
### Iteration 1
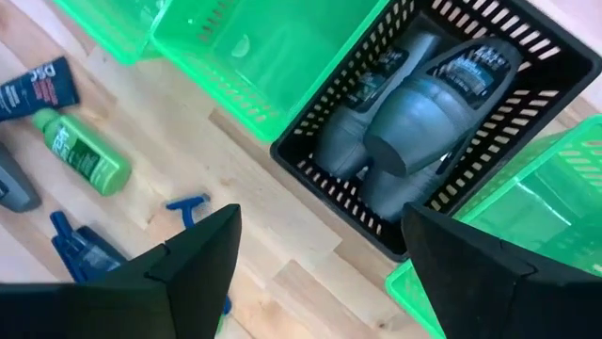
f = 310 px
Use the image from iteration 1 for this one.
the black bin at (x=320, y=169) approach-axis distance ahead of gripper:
10.2 cm

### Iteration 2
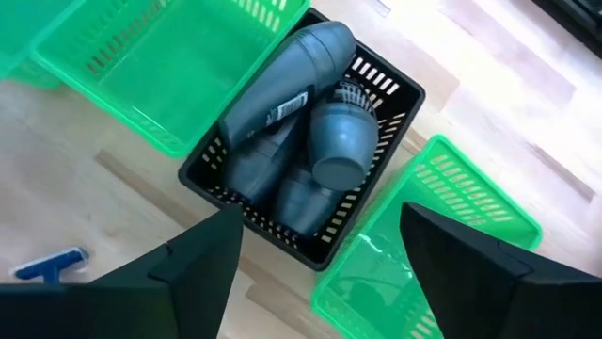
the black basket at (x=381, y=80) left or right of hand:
Right
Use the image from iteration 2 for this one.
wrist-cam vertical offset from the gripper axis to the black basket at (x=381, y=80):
3.5 cm up
